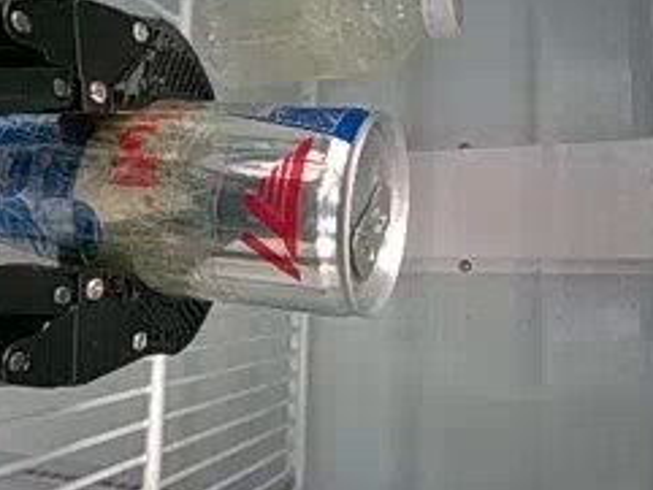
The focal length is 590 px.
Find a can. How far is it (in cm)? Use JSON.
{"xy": [231, 198], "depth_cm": 12.9}
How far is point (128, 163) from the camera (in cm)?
13.7
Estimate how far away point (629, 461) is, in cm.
40.1
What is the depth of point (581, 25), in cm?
45.0
